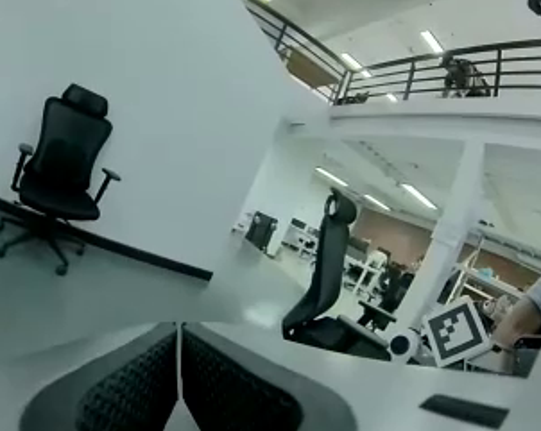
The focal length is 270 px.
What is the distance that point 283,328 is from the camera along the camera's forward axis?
1423 millimetres

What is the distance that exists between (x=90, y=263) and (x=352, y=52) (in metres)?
6.85

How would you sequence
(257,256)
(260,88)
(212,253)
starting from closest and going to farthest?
1. (260,88)
2. (212,253)
3. (257,256)

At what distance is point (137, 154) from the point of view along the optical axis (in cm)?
183.8

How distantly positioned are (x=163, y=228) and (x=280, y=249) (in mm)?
3944

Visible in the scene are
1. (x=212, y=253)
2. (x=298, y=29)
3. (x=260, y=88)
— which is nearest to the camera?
(x=260, y=88)

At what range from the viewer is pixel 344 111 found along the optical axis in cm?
403.7

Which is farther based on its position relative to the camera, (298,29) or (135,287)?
(298,29)

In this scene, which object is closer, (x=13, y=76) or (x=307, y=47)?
(x=13, y=76)

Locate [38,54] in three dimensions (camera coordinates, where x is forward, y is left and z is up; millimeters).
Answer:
(1205, 1537, 1156)

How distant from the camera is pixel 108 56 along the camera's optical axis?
58.53 inches

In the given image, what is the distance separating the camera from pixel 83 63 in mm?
1408

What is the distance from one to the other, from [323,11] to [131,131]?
17.992 feet

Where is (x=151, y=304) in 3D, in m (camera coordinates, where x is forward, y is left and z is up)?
(1.632, 0.756, -0.618)

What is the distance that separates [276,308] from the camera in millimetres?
2793

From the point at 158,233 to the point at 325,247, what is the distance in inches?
55.57

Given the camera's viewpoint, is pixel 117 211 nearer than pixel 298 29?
Yes

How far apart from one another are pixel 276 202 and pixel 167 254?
3415 mm

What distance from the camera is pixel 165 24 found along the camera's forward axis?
162.3 cm

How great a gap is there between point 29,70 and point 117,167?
3.292 feet

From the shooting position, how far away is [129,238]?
6.611 ft

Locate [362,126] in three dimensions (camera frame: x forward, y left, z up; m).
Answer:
(3.852, -1.352, 1.234)

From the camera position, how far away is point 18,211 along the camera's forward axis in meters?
1.47
